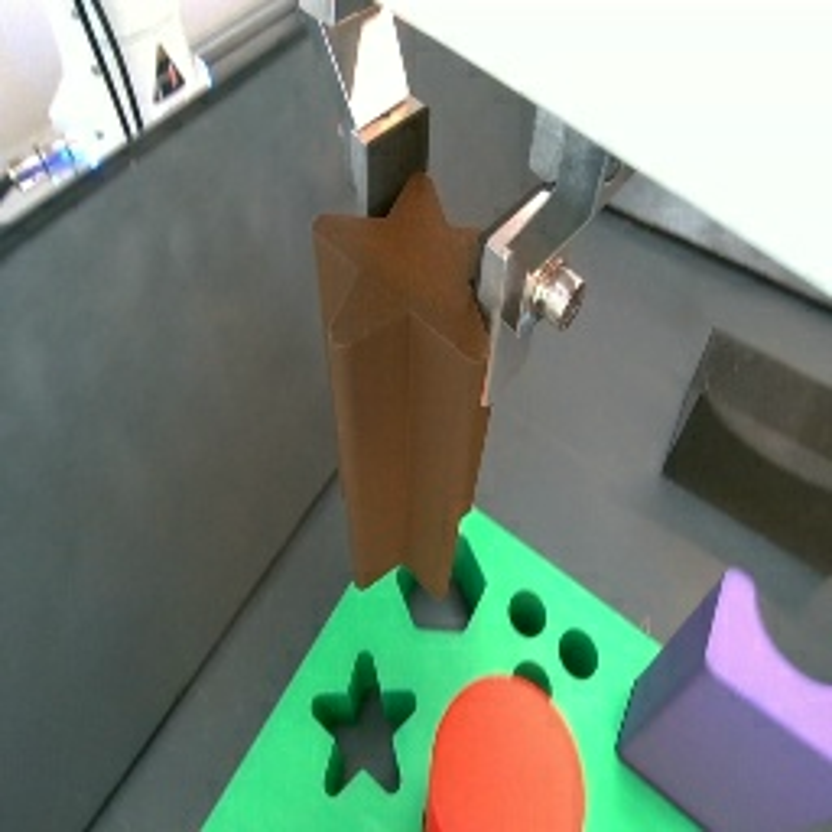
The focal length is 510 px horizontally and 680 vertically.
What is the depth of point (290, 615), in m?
0.346
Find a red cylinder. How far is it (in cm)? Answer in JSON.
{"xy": [505, 762], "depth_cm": 16.5}
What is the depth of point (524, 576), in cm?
30.3
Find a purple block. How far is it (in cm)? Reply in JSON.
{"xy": [745, 706], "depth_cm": 17.8}
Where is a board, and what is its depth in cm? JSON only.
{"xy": [349, 674], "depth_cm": 27.8}
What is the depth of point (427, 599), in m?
0.347
